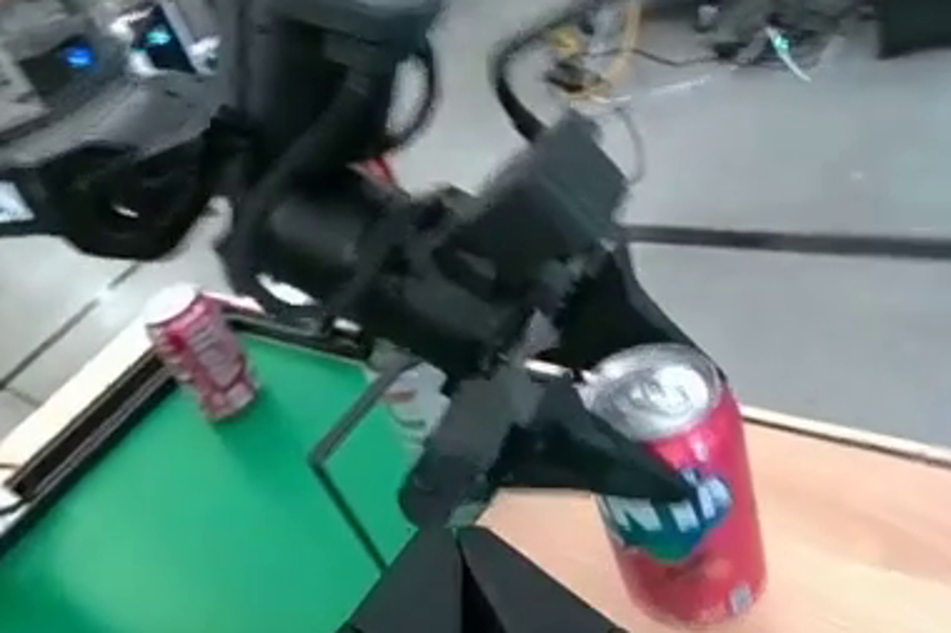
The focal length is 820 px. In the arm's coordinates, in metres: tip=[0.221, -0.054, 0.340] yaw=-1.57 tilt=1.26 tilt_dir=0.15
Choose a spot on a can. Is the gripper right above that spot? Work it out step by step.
Can: pixel (701, 554)
Going straight down, the gripper lands: below the image
Offset right in the image ≈ 0.044 m
Offset up in the image ≈ 0.157 m
Image right, in the arm's axes = (cos(yaw), sin(yaw)) = (cos(-1.57), sin(-1.57)) = (0.001, -1.000)
Image up, in the arm's axes = (-sin(yaw), cos(yaw)) = (1.000, 0.001)
Move = offset right * image right + offset up * image up = 0.044 * (0.001, -1.000) + 0.157 * (1.000, 0.001) = (0.157, -0.044) m
Goal = tip + move = (0.221, -0.054) + (0.157, -0.044) = (0.378, -0.098) m
Distance to move = sqrt(0.157^2 + (-0.044)^2) = 0.163 m
Lined up (within 0.02 m)? 0.163 >= 0.02, so no
